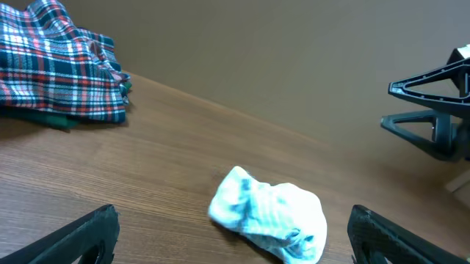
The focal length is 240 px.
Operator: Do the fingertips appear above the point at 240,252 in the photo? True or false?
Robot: true
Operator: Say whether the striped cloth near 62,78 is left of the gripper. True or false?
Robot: true
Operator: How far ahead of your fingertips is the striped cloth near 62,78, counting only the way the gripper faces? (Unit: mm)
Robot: about 240 mm
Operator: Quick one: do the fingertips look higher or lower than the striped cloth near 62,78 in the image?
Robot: lower
